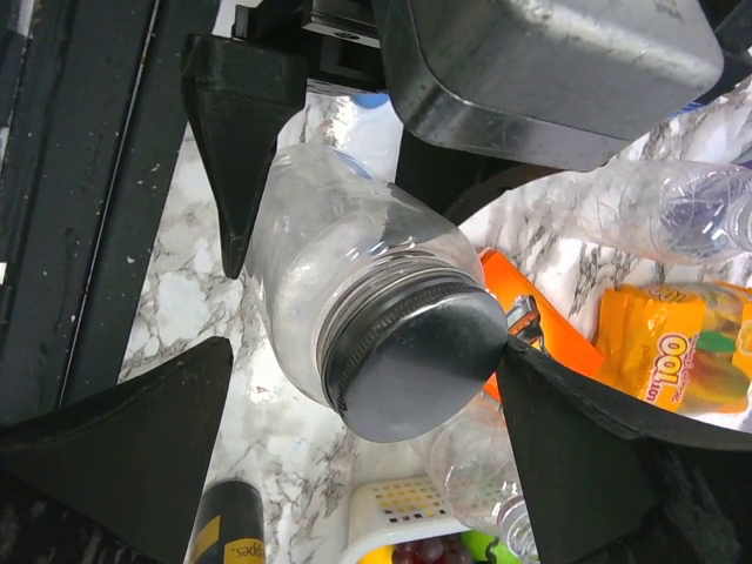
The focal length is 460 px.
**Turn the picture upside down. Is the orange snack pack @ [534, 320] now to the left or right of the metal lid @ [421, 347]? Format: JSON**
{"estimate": "left"}

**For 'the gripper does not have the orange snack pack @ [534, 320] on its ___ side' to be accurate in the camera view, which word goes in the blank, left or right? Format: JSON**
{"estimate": "left"}

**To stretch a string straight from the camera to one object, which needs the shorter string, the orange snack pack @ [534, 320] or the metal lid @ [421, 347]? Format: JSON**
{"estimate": "the metal lid"}

